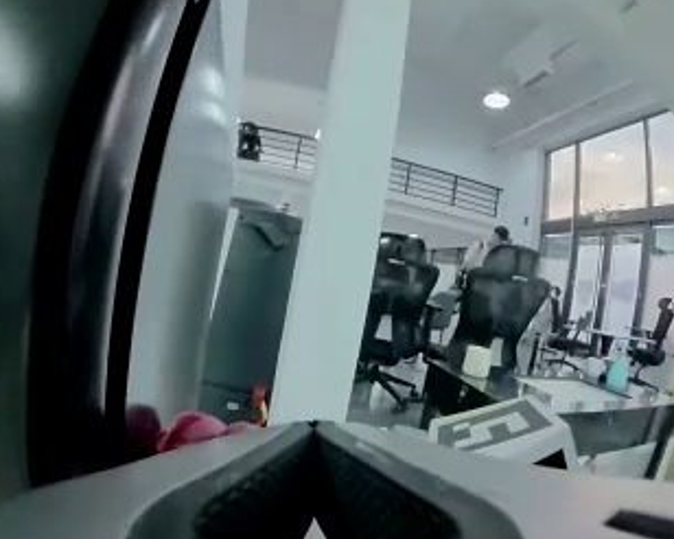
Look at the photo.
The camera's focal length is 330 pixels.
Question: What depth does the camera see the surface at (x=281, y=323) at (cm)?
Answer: about 134.6 cm

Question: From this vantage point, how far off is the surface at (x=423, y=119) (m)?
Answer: about 6.956 m

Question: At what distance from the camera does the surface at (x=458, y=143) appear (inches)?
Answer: about 283.7 in

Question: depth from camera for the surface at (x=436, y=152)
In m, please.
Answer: about 7.141 m

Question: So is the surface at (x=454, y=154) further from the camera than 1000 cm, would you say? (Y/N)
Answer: N

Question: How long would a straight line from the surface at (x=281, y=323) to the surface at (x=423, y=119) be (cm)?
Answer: about 699.9 cm

